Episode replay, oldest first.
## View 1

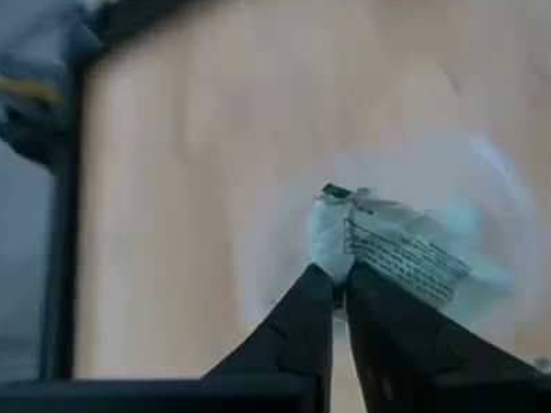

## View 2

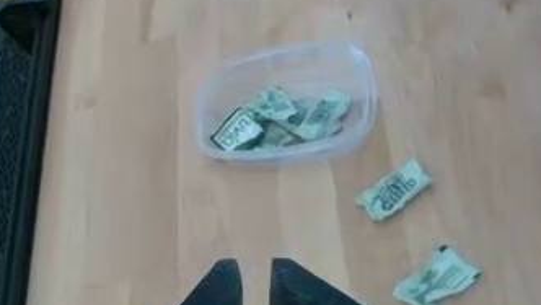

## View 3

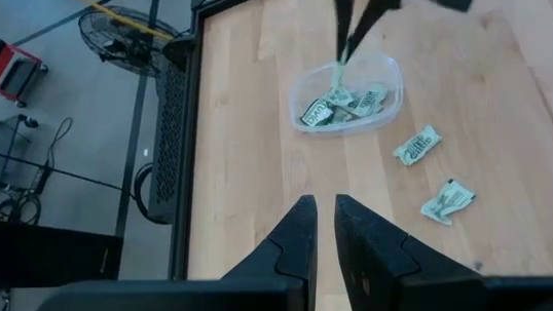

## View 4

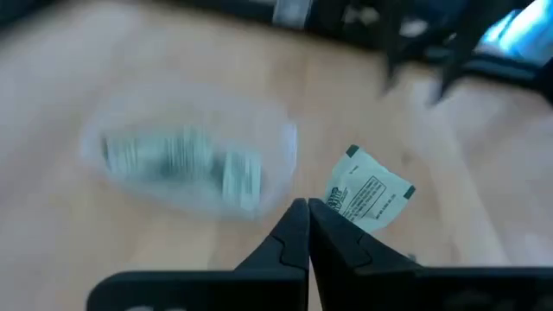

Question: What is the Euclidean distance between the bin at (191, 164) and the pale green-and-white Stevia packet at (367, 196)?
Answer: 6.1 in

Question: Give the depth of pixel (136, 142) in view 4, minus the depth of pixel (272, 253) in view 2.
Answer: -8.6 in

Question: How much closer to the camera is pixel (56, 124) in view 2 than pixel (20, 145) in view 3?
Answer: 75.8 in

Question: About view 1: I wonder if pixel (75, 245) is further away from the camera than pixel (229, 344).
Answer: yes

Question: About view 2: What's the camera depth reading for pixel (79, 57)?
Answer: 23.3 in

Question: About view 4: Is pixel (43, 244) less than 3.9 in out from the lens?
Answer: no

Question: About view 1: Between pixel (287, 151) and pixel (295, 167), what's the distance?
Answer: 0.6 in

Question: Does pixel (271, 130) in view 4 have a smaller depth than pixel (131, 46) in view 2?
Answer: yes

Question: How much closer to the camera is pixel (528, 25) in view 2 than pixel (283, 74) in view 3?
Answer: 3.1 in

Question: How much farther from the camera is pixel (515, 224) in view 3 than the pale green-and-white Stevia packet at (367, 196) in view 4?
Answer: 8.6 in

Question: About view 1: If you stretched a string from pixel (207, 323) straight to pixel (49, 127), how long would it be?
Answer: 10.5 in

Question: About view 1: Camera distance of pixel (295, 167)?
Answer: 12.0 in

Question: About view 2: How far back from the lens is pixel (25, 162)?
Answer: 20.9 in

